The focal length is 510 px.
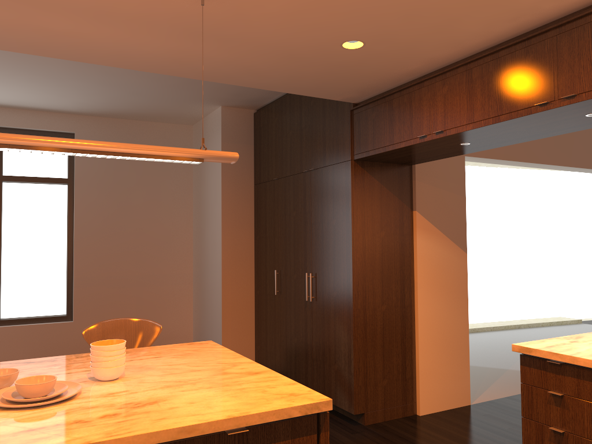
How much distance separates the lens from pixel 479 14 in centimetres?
254

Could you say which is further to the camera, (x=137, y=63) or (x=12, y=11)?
(x=137, y=63)

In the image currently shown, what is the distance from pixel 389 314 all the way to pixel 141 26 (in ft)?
9.44

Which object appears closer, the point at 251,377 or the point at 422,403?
the point at 251,377

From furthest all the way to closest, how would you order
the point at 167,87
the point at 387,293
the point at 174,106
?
the point at 174,106 > the point at 167,87 > the point at 387,293

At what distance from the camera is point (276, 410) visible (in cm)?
169

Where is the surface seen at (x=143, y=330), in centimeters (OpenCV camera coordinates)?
(-87, 62, 293)

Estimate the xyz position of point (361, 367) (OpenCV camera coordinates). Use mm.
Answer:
(526, 1170, 4109)

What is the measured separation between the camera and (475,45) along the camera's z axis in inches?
116

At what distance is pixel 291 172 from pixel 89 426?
370cm

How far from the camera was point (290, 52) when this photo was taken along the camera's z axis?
3.03 m

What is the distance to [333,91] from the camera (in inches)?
150

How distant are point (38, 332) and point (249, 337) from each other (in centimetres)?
236

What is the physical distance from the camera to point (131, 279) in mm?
6203

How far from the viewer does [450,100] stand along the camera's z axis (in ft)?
10.6

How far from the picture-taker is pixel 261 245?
564 cm

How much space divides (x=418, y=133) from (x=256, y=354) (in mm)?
3317

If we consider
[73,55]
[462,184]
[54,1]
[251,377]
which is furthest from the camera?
[462,184]

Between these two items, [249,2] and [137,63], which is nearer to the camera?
[249,2]

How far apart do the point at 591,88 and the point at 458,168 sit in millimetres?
2237

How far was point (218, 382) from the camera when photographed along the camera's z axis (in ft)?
6.66

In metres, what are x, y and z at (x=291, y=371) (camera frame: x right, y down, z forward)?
(-0.04, 1.45, 4.99)

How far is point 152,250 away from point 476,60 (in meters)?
4.53
